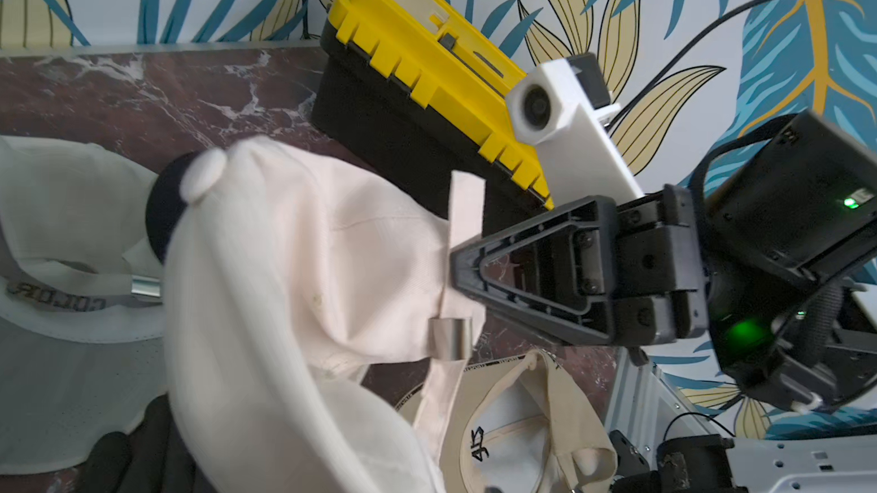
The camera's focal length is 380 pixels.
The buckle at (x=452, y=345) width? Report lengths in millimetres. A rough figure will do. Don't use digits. Seventeen millimetres.
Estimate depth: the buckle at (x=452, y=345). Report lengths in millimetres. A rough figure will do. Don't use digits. One hundred fifty-three millimetres.
